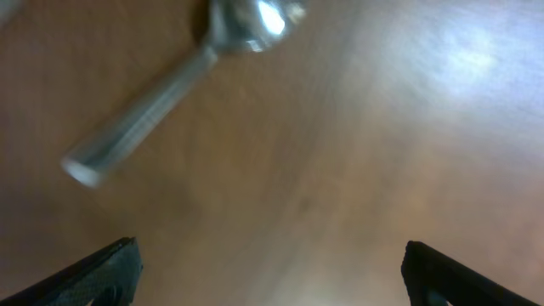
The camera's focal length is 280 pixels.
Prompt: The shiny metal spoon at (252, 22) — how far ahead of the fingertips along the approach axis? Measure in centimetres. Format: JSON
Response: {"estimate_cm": 10.8}

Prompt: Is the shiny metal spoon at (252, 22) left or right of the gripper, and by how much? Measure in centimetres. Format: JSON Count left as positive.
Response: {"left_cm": 1.1}

